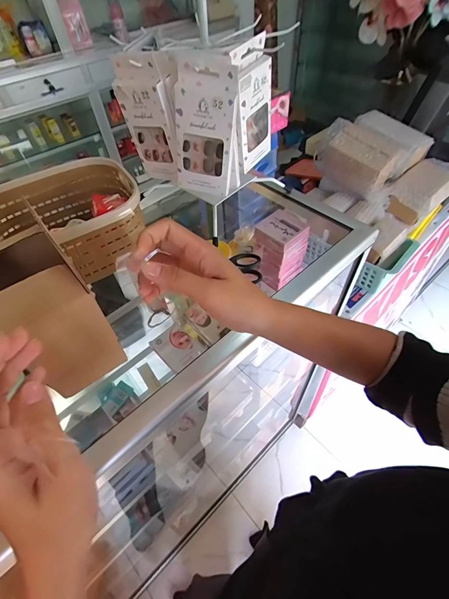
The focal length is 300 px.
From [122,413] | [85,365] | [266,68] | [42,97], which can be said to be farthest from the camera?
[42,97]

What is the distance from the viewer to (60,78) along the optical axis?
1322 millimetres

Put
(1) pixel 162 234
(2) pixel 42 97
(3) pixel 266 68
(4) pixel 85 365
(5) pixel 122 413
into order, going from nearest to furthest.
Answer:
(1) pixel 162 234, (4) pixel 85 365, (3) pixel 266 68, (5) pixel 122 413, (2) pixel 42 97

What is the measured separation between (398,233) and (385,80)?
0.66 metres

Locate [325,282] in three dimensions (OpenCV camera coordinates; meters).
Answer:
(0.185, -0.031, 0.558)

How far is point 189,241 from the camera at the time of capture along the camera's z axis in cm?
24.6

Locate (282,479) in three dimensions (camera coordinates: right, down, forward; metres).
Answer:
(0.231, 0.711, 1.207)

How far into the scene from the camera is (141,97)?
13.98 inches

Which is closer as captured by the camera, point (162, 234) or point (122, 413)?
point (162, 234)

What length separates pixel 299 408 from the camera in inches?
45.30

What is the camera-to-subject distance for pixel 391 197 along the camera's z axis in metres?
0.67

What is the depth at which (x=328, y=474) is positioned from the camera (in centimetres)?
118.5

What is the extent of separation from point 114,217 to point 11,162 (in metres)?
1.54

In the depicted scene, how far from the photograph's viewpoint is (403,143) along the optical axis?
648 mm

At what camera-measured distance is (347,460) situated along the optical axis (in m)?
1.15

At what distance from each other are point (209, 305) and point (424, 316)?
171.1 cm

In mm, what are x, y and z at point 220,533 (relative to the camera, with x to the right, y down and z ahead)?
(-14, 807, 1052)

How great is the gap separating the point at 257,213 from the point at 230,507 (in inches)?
40.88

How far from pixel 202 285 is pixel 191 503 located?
0.98 metres

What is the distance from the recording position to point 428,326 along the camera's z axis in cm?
156.2

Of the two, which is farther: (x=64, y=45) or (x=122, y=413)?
(x=64, y=45)

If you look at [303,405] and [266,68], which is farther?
[303,405]

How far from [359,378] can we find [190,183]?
323 millimetres
